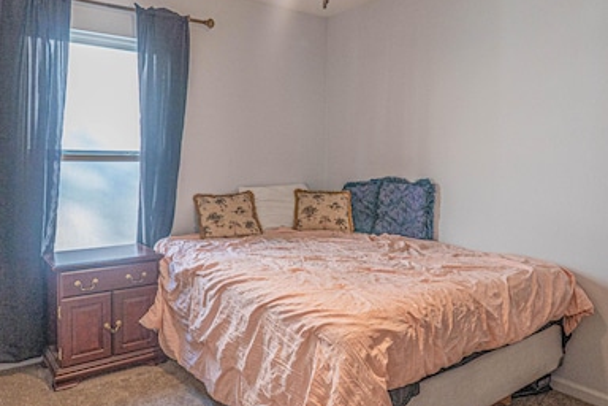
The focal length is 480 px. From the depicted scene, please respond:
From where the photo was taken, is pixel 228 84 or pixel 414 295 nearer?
pixel 414 295

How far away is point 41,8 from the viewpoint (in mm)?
2691

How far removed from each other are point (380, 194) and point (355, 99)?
0.86m

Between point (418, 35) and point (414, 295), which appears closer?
point (414, 295)

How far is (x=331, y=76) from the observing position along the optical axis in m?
4.10

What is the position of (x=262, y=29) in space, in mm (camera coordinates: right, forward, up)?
(-331, 3734, 1368)

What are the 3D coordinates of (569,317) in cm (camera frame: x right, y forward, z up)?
(138, 253, -59)

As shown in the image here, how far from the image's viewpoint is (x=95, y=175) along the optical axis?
315 centimetres

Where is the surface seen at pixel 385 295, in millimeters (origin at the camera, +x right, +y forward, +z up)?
(333, 1986, -376)

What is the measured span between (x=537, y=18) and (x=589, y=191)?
3.32ft

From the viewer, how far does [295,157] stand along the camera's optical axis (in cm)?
402

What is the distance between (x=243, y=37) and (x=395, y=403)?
2840 millimetres

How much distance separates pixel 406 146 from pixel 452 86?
0.54m

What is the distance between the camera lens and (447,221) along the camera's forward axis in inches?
126

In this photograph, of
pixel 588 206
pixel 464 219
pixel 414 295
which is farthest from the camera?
pixel 464 219

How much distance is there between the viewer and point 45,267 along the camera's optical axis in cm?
281

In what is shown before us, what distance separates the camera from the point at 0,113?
8.61ft

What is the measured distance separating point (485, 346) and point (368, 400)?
2.56ft

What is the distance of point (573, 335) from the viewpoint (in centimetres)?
261

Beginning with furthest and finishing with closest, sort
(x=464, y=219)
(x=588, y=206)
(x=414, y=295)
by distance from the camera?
1. (x=464, y=219)
2. (x=588, y=206)
3. (x=414, y=295)

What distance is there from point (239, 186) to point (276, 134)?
531 millimetres

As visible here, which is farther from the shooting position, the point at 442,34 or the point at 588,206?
the point at 442,34

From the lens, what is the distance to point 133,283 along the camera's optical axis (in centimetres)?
282
